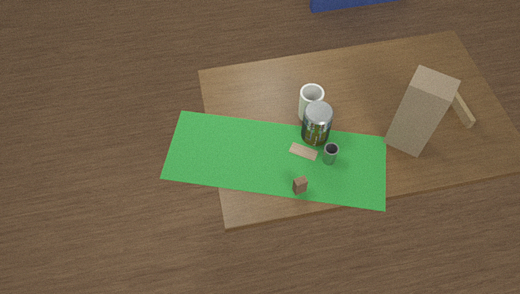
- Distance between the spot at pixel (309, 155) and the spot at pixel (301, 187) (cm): 11.7cm
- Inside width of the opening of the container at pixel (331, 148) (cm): 3.0cm
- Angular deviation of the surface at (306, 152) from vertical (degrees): 90 degrees
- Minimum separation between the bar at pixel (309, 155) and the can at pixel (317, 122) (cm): 0.7cm
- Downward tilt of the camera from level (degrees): 59 degrees
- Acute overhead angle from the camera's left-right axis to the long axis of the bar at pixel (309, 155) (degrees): 24 degrees
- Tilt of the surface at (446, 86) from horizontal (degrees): 0 degrees
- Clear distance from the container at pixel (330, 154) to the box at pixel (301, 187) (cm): 8.2cm
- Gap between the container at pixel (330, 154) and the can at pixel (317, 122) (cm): 2.7cm
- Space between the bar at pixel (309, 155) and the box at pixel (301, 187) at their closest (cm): 7.5cm
